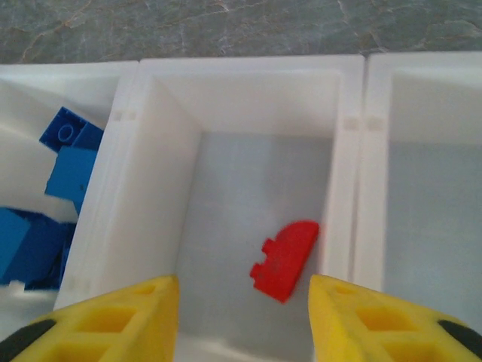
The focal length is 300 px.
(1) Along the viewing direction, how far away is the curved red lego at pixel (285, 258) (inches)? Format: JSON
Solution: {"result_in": 6.3}
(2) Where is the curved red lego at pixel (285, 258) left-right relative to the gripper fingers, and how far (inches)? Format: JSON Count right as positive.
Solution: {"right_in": 0.9}
